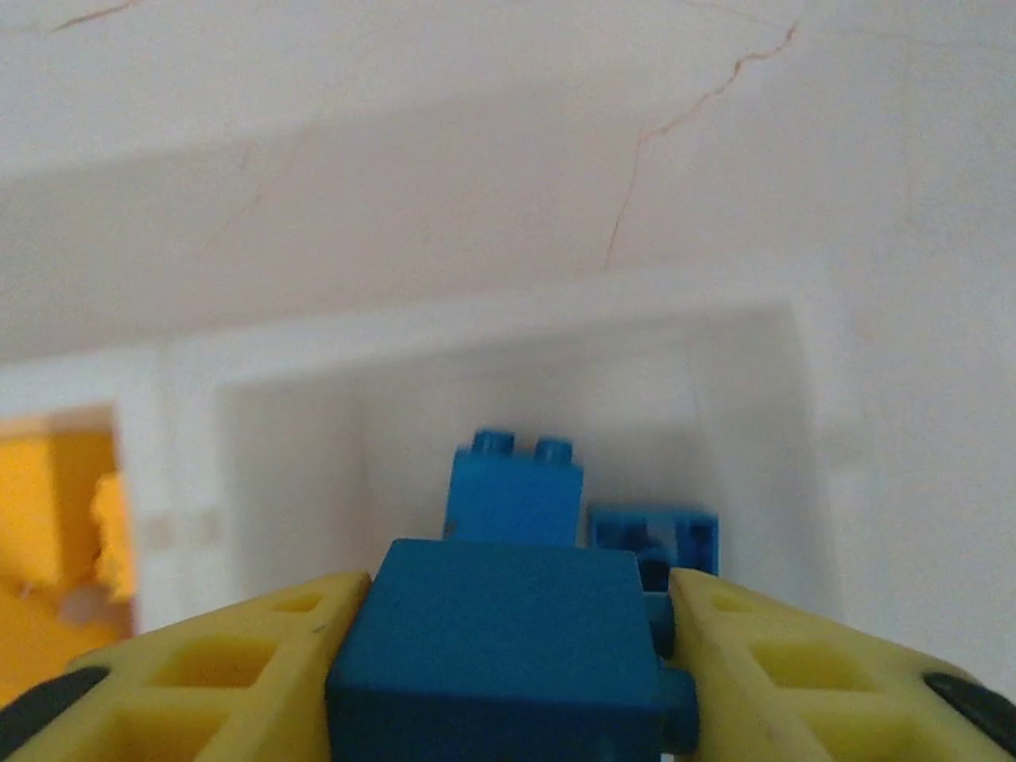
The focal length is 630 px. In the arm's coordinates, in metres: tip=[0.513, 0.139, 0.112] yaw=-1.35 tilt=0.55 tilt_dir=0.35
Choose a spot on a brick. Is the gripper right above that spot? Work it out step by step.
Brick: pixel (492, 643)
Going straight down, the gripper lands at: (513, 604)
Error right in the picture ≈ -0.002 m
Error up in the picture ≈ 0.000 m
Picture right, in the arm's axes = (cos(yaw), sin(yaw)) = (cos(-1.35), sin(-1.35)) = (0.219, -0.976)
Picture up, in the arm's axes = (-sin(yaw), cos(yaw)) = (0.976, 0.219)
Move = error right × picture right + error up × picture up = -0.002 × (0.219, -0.976) + 0.000 × (0.976, 0.219) = (0.000, 0.002) m
New position = tip + move = (0.513, 0.139) + (0.000, 0.002) = (0.513, 0.141) m
Distance to move = √(0.000² + 0.002²) = 0.002 m
Lined up (within 0.02 m)? 0.002 < 0.02, so yes
